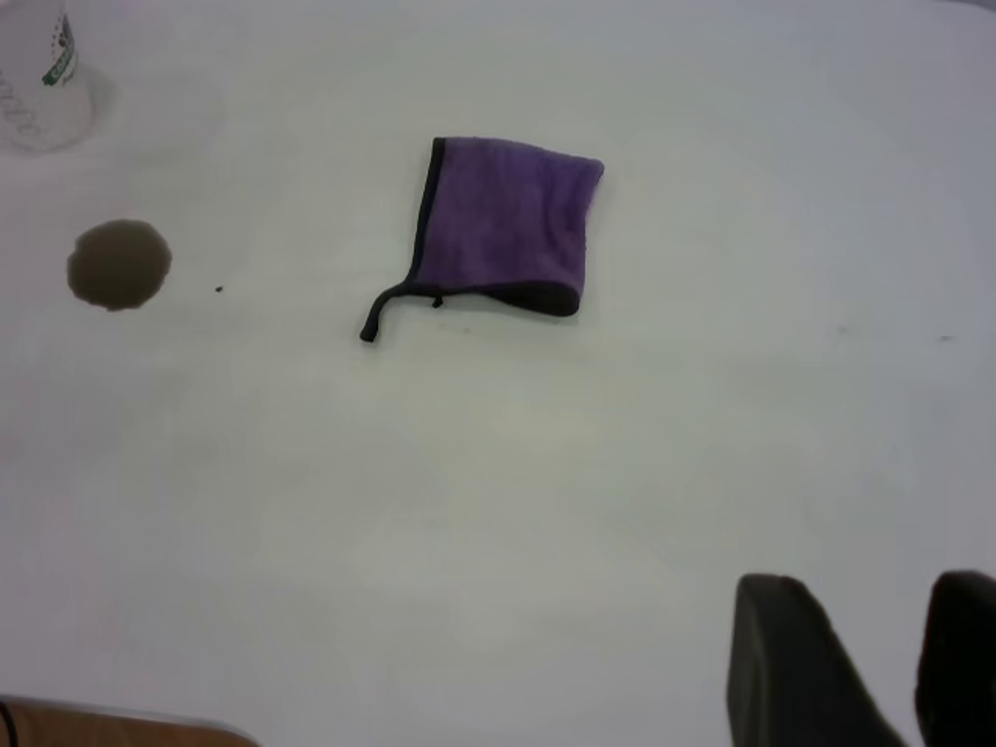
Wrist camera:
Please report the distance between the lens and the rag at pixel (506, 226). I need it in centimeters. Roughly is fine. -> Close to 58 cm.
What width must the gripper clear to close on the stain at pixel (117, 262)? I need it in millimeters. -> Looks like 60 mm.
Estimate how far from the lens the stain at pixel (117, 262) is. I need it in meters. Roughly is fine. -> Roughly 0.57 m from the viewpoint.
